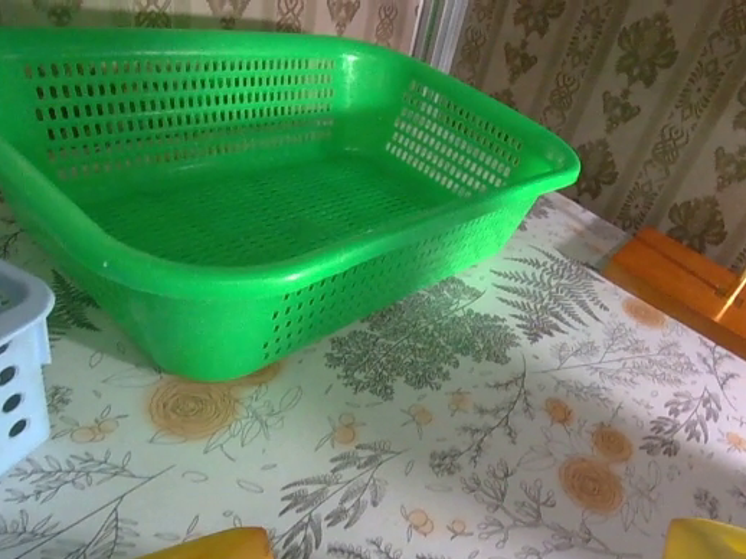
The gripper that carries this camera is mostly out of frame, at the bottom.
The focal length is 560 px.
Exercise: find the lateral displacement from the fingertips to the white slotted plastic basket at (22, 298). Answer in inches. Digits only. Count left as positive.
6.4
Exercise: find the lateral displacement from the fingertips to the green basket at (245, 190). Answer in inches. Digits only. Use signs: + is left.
6.7
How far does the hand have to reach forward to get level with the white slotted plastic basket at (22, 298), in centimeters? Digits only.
12.0
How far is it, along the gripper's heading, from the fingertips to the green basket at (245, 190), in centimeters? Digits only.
38.0
